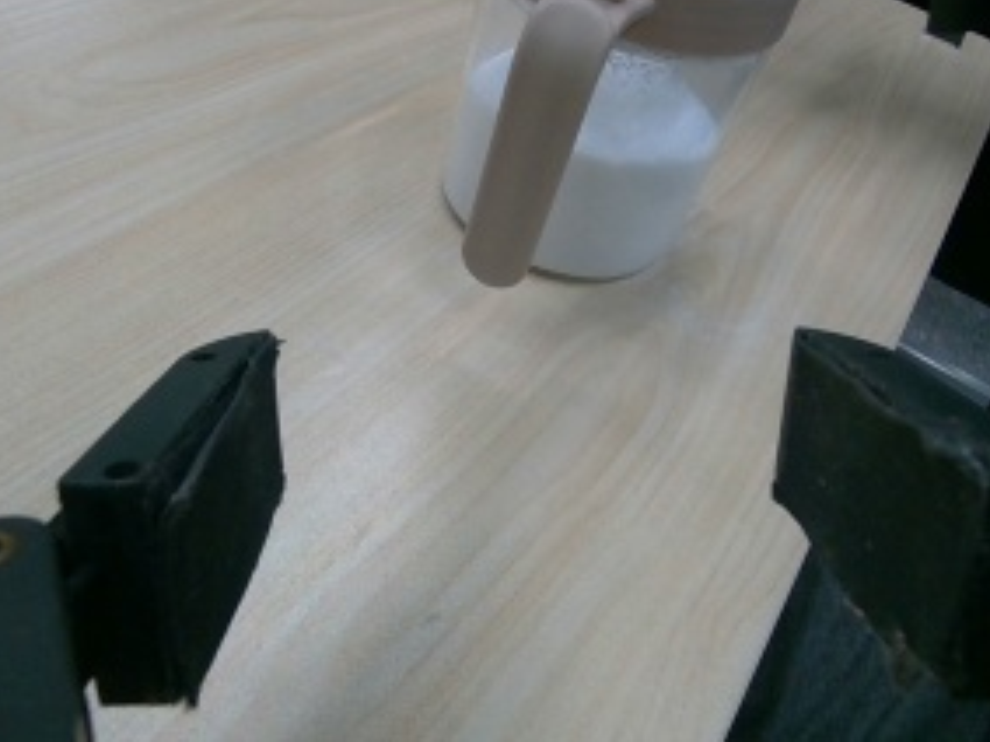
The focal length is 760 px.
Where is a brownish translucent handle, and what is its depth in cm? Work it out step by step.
Pixel: (589, 8)
Edge pixels: (504, 88), (580, 124)
Apparent size = √((580 − 504)² + (124 − 88)²) = 84 px
Actual size ≈ 1.8 cm
Depth = focal length × actual size / apparent size = 760 × 1.8 / 84 = 16.3 cm
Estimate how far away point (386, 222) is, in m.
0.23
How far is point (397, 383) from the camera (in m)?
0.19
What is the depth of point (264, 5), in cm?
30.4
